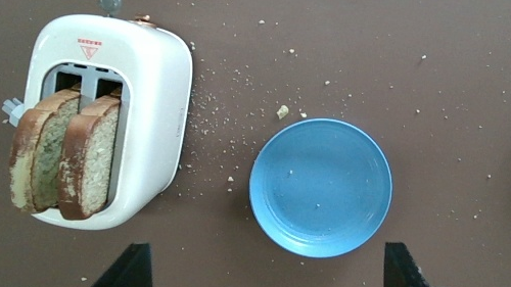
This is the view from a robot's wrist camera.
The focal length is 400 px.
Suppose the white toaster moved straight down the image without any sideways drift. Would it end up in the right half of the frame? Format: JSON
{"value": "no"}

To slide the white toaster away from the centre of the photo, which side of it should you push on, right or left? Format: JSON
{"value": "right"}

